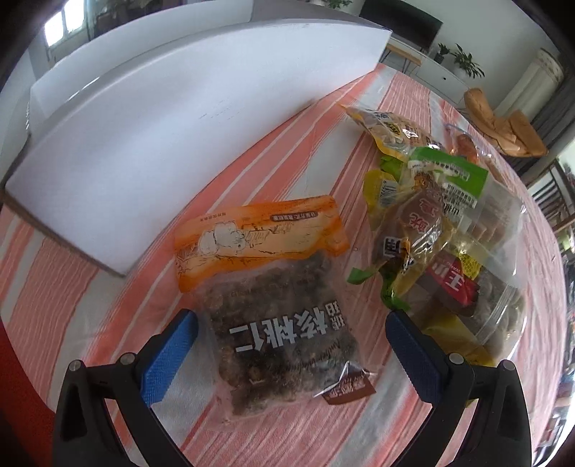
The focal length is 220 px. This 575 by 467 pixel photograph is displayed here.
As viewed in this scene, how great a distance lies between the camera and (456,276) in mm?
103

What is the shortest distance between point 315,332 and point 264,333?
1.00 inches

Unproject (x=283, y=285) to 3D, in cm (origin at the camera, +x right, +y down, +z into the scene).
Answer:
(-0.4, 2.0, 11.7)

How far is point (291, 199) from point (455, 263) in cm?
11.7

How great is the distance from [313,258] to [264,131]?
115 millimetres

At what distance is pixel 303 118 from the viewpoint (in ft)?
0.639

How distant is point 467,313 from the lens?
99mm

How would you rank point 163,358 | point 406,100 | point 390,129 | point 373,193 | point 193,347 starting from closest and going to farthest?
point 163,358 < point 193,347 < point 373,193 < point 390,129 < point 406,100

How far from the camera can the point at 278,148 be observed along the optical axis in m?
0.172

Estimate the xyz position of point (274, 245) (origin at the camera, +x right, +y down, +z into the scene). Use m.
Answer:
(-0.010, -0.001, 0.129)

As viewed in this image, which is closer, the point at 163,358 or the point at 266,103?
the point at 163,358

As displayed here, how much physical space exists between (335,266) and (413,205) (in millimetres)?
62

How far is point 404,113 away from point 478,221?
23.4 centimetres

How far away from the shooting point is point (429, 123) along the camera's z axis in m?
0.259

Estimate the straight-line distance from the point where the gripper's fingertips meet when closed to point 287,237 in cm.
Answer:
4.0

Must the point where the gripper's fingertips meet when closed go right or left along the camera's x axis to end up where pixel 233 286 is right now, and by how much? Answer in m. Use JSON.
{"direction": "left", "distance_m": 0.030}

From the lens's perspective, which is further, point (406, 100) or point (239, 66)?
point (406, 100)

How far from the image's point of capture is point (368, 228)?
15.6 centimetres

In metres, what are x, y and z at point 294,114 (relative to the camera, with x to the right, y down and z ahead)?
(0.004, -0.131, 0.191)

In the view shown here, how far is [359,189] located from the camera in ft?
0.557

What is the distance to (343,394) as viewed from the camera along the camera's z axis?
9.8 cm

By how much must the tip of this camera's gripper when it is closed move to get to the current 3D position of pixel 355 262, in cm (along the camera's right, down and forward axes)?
(4.3, -2.4, 1.2)

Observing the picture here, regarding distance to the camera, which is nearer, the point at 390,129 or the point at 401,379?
the point at 401,379

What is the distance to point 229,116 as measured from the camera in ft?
0.376

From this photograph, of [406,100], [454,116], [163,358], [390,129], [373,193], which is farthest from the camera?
[454,116]

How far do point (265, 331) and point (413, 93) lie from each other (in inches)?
18.21

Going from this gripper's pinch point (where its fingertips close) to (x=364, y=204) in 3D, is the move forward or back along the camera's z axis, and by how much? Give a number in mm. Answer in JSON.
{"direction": "forward", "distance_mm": 35}
